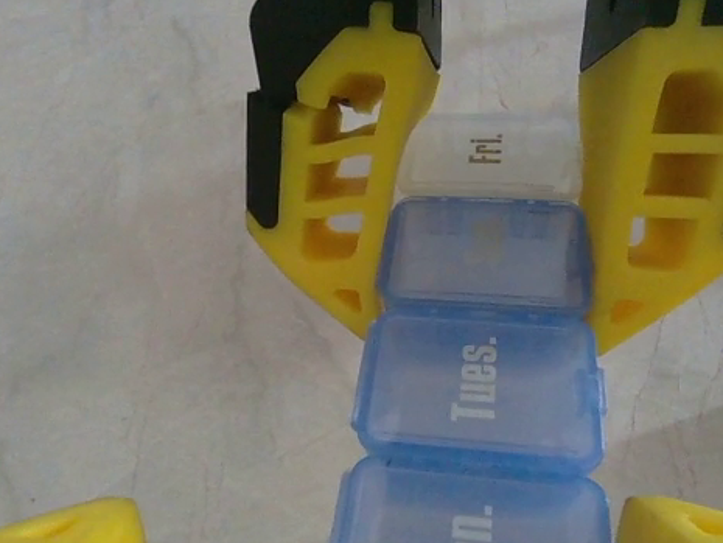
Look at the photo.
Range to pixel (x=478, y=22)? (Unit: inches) Roughly 14.8 in from the viewpoint.
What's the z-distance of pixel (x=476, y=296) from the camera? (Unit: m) Depth: 0.108 m.
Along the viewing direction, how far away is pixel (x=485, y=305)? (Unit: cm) 10.7 cm, roughly.
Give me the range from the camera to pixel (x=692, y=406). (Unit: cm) I'd say 23.7 cm.
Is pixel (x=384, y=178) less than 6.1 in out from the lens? yes
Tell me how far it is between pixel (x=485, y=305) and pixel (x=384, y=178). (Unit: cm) Around 2.8 cm.
